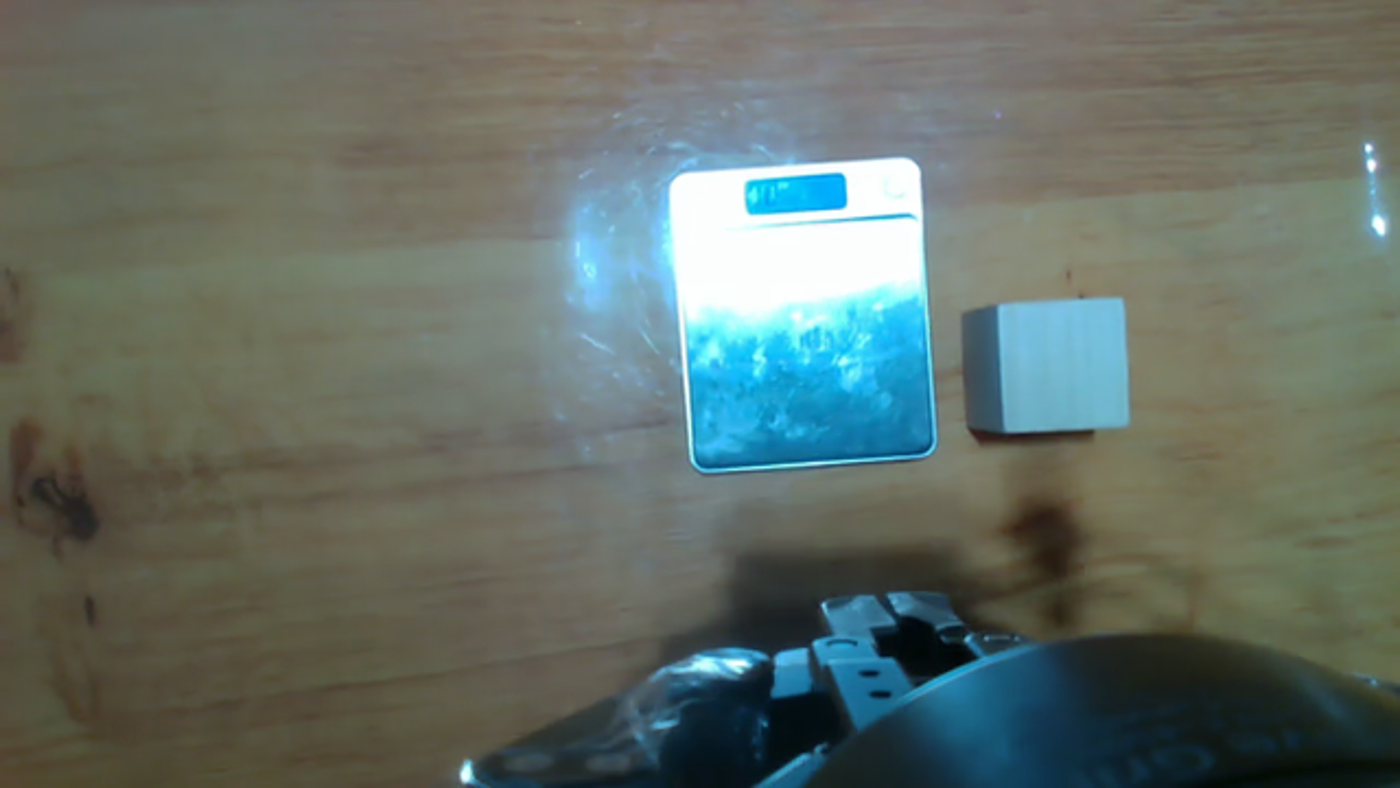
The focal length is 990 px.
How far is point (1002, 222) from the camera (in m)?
0.428
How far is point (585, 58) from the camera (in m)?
0.428
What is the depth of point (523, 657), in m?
0.432
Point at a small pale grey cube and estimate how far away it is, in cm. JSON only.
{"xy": [1042, 346], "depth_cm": 38.0}
